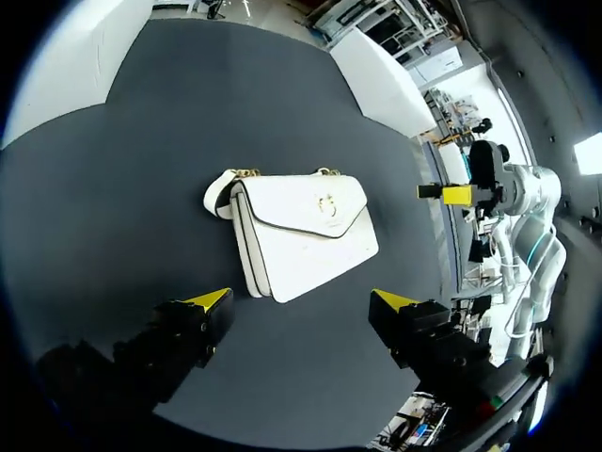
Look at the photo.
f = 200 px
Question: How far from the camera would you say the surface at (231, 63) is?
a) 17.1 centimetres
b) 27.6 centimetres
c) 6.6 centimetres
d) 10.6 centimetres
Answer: b) 27.6 centimetres

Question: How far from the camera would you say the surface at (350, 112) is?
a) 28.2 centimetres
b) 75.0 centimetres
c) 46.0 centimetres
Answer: c) 46.0 centimetres

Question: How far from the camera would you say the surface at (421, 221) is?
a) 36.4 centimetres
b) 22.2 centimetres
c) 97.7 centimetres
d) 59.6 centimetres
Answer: d) 59.6 centimetres

